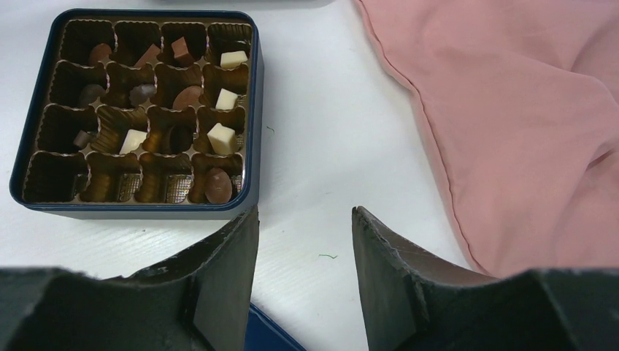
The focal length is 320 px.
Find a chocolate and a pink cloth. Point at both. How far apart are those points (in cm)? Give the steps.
Chocolate: at (217, 193), depth ≈ 27.6 cm
Pink cloth: at (506, 63), depth ≈ 30.3 cm
Gap in the image plane ≈ 29.7 cm
Depth gap = 30.3 - 27.6 = 2.7 cm
Straight-line distance = √(gap in the image plane² + depth gap²) = √(29.7² + 2.7²) = 29.8 cm
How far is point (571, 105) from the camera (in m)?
0.28
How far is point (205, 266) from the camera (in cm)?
7.8
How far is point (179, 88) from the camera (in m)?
0.31
